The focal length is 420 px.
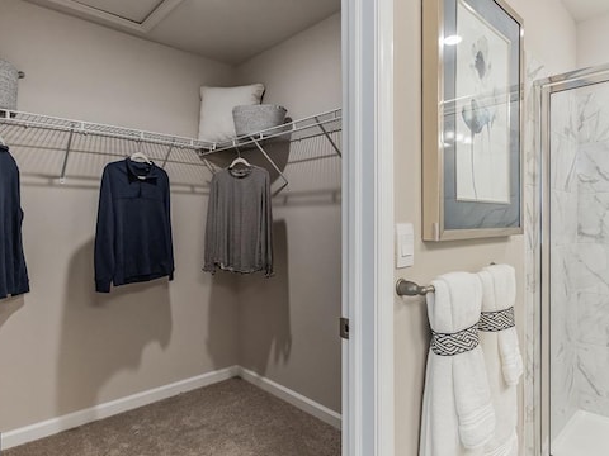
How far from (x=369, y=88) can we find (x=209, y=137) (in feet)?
6.57

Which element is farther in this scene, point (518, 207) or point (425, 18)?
point (518, 207)

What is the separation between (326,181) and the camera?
8.27ft

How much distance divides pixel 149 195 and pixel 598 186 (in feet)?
8.40

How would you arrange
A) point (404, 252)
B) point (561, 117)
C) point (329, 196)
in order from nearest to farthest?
point (404, 252), point (561, 117), point (329, 196)

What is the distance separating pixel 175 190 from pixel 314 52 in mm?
1298

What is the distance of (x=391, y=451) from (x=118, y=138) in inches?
94.6

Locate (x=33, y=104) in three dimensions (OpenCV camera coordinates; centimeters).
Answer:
(-149, -68, 243)

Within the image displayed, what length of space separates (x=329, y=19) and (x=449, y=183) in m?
1.65

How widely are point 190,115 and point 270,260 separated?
1.23m

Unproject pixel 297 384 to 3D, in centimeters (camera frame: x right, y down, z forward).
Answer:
(-4, 101, 273)

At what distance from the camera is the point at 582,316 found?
221cm

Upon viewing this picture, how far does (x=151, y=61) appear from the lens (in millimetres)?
2855

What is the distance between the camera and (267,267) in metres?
2.60

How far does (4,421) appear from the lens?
2.35 metres

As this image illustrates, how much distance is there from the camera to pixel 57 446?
2.36 meters

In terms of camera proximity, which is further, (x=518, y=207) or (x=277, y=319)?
(x=277, y=319)

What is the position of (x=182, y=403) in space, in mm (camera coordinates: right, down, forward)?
(-790, 1142, 2805)

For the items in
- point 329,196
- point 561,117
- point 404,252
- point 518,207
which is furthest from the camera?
point 329,196

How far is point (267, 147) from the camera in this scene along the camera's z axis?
2922mm

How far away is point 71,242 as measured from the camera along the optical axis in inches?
101

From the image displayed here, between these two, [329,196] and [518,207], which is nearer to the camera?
[518,207]

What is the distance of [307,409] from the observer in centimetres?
264
